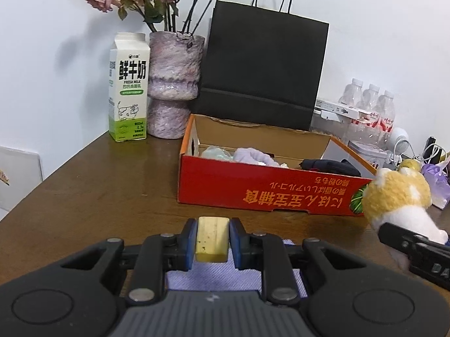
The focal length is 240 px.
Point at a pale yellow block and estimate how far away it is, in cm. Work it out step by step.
Pixel: (211, 248)
Endpoints: (211, 262), (214, 216)
Apparent size = √((214 − 211)² + (262 − 216)²) = 46 px
Actual size ≈ 2.5 cm
Distance = focal length × actual size / apparent size = 240 × 2.5 / 46 = 13.0 cm
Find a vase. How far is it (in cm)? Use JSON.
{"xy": [175, 57], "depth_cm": 45.7}
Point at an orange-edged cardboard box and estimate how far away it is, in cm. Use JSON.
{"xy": [206, 182], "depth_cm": 30.3}
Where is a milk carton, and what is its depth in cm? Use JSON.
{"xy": [130, 51], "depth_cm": 42.4}
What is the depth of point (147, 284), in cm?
6.4
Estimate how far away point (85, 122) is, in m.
0.649
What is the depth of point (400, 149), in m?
0.563
